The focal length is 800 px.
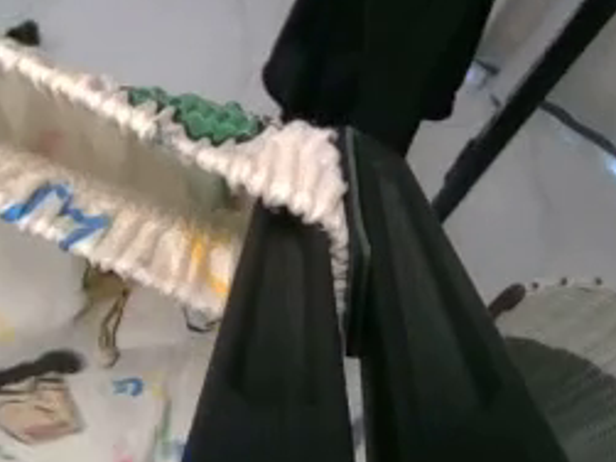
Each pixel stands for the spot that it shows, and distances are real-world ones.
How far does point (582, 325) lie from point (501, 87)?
0.770 meters

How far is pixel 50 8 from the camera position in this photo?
138.9cm

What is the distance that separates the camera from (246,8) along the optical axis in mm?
1524

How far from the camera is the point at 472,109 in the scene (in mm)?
1565

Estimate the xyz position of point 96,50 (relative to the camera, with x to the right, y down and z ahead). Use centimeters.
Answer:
(-37.2, -31.9, 137.3)

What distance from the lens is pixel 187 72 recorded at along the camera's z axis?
1.409m

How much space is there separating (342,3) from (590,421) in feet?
1.961

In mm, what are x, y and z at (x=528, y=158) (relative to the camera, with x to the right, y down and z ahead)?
(416, -140, 1531)

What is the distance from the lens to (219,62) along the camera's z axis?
1439mm

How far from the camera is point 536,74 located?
704 mm

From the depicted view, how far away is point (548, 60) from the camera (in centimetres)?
69.0

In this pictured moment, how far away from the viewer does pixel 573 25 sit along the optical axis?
0.661 m

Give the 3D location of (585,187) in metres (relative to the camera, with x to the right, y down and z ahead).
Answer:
(0.520, -0.083, 1.530)

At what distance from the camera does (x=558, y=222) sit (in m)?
1.473
